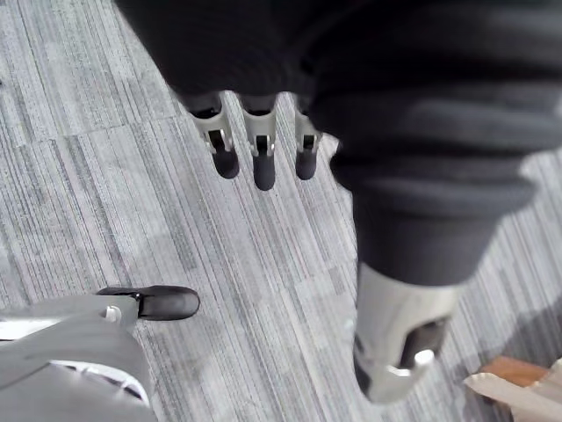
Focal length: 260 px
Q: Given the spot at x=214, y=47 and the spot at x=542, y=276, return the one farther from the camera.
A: The spot at x=542, y=276 sits farther back.
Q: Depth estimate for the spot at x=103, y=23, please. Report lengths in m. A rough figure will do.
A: I'd say 0.56 meters.
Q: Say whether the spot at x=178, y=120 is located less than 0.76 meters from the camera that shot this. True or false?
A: True
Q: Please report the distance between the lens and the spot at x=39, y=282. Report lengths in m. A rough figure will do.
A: 0.49 meters, roughly.
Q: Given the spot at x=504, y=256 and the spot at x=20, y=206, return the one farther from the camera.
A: It would be the spot at x=504, y=256.
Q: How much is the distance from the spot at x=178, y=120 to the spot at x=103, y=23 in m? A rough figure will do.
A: roughly 0.25 meters
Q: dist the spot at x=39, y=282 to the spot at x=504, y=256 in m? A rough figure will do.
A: Approximately 1.23 meters.
